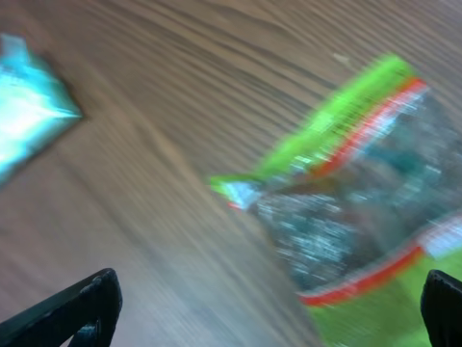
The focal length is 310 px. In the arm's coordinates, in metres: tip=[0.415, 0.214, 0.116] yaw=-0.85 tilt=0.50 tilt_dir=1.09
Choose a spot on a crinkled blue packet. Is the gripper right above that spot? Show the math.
Crinkled blue packet: at (20, 110)
Going straight down, the gripper lands at: (304, 230)
Gap right in the image ≈ -0.219 m
Gap up in the image ≈ 0.087 m
Image right, in the arm's axes = (cos(yaw), sin(yaw)) = (cos(-0.85), sin(-0.85)) = (0.660, -0.751)
Image up, in the arm's axes = (-sin(yaw), cos(yaw)) = (0.751, 0.660)
Move = gap right × image right + gap up × image up = -0.219 × (0.660, -0.751) + 0.087 × (0.751, 0.660) = (-0.079, 0.222) m
Goal = tip + move = (0.415, 0.214) + (-0.079, 0.222) = (0.336, 0.436) m
Length of the move = √((-0.079)² + 0.222²) = 0.236 m
Lined up (within 0.02 m)? 0.236 ≥ 0.02, so no
